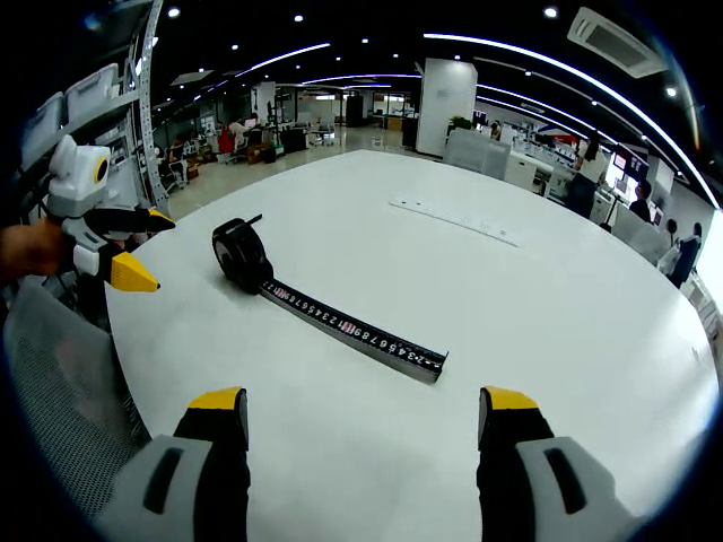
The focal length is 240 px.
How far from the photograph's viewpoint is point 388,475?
13.7 centimetres

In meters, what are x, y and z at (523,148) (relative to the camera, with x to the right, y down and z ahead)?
(2.892, -2.403, 3.179)

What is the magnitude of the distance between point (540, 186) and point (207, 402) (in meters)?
3.560

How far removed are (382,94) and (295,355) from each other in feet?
20.758

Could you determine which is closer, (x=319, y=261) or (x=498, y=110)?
(x=319, y=261)

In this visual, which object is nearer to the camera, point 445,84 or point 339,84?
point 445,84

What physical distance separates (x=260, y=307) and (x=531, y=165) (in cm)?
329.0

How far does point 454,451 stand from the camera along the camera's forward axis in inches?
5.92

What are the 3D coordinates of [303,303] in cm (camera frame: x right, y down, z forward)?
(-7.0, 2.7, 26.4)

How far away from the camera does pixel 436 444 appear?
0.157 m

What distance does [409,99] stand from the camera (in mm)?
4464

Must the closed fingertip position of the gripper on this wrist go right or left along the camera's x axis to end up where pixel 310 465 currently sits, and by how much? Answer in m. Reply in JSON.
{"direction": "left", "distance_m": 0.047}

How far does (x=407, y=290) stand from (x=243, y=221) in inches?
8.87

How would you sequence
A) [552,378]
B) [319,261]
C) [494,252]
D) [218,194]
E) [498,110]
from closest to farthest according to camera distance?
[552,378], [319,261], [494,252], [218,194], [498,110]

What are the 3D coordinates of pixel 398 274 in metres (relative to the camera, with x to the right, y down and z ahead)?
(0.044, -0.006, 0.323)

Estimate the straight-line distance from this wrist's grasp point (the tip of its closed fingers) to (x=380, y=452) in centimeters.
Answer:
8.0

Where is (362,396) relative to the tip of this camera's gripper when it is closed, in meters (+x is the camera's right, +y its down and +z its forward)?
(-0.007, 0.041, 0.067)

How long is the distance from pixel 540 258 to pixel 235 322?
52.5cm

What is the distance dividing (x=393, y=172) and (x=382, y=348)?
0.679 metres

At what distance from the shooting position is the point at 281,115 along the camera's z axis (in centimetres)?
430.6

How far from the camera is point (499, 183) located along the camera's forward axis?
0.797 metres

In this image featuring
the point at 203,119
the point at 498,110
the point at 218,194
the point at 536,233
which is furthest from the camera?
the point at 498,110

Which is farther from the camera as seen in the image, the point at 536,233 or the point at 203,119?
the point at 203,119

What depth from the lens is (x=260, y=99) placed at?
4104 mm

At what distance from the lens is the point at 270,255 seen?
348mm

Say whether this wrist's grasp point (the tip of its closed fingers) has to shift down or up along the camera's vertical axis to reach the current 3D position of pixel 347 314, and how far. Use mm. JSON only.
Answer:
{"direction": "up", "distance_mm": 23}

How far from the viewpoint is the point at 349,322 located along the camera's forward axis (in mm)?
244
